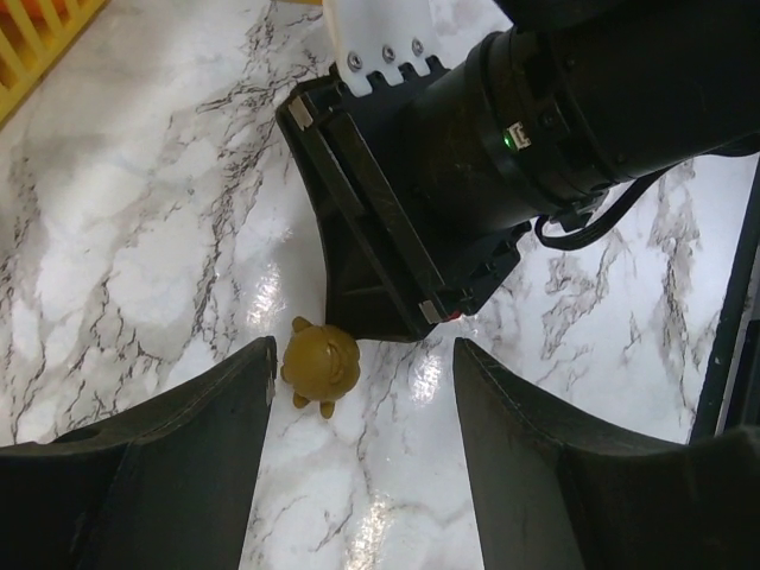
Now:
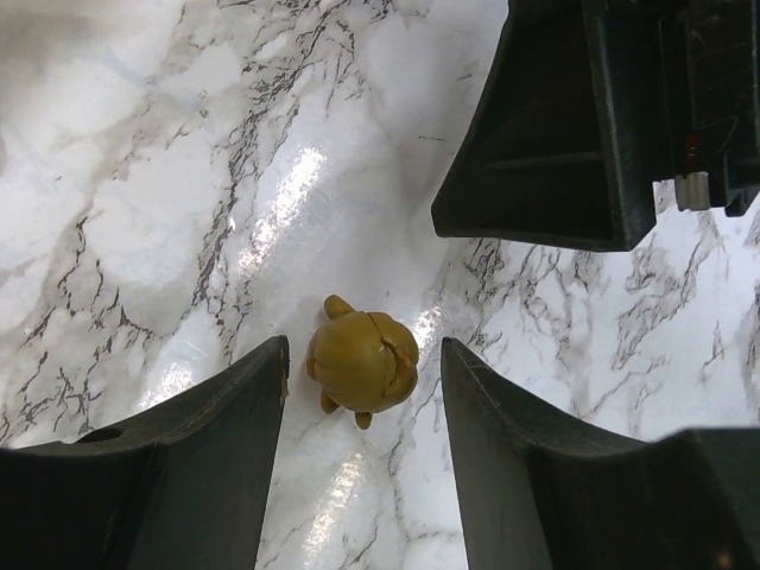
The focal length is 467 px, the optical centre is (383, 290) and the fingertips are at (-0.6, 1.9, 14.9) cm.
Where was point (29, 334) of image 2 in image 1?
[71, 368]
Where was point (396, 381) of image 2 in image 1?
[339, 372]
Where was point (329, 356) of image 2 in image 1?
[293, 361]
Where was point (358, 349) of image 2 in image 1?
[312, 352]
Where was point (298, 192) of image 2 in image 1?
[266, 243]
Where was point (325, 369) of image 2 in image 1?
[293, 371]
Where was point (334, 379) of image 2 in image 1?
[299, 377]
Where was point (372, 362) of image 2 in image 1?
[321, 360]
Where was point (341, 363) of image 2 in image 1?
[301, 364]
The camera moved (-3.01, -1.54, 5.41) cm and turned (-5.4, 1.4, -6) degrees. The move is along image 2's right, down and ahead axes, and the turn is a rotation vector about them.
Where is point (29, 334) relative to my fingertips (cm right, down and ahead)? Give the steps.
Same point in image 1: (71, 368)
Lens distortion: small
With the camera's turn undone = (71, 368) rotated by (5.4, -1.4, 6) degrees = (53, 291)
Disparity in y = 291 - 334 = -43 px
Pixels from centre = 291 - 290 = 1 px
Depth = (focal length × move down - pixels from centre × move ahead) / disparity = (467 × (-1.54) - 1 × 5.41) / (-43) = (-719.18 - 5.41) / (-43) = -724.59 / (-43) = 16.9 cm
Right of the camera ≈ -13.0 cm
Down from the camera ≈ 1.6 cm
From the fingertips = (right, down, depth) - fingertips = (-13.0, 1.6, 16.9) - (-0.6, 1.9, 14.9) = (-12.4, -0.3, 2.0) cm
Between the fingers? no
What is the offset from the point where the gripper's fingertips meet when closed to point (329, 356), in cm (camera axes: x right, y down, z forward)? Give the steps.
Same point in image 1: (293, 361)
Lens distortion: small
With the camera's turn undone = (293, 361) rotated by (5.4, -1.4, 6) degrees = (277, 306)
Disparity in x = 277 - 329 = -52 px
Pixels from centre = 277 - 383 = -106 px
Depth = (focal length × move right - pixels from centre × move ahead) / disparity = (467 × (-3.01) - (-106) × 5.41) / (-52) = (-1405.67 - (-573.46)) / (-52) = -832.21 / (-52) = 16.0 cm
Right of the camera = (x - centre x) × depth / focal length = (329 - 383) × 16.0 / 467 = -1.9 cm
Down from the camera = (y - centre y) × depth / focal length = (356 - 290) × 16.0 / 467 = 2.3 cm
From the fingertips = (right, down, depth) - fingertips = (-1.9, 2.3, 16.0) - (-0.6, 1.9, 14.9) = (-1.3, 0.4, 1.1) cm
Between the fingers? maybe
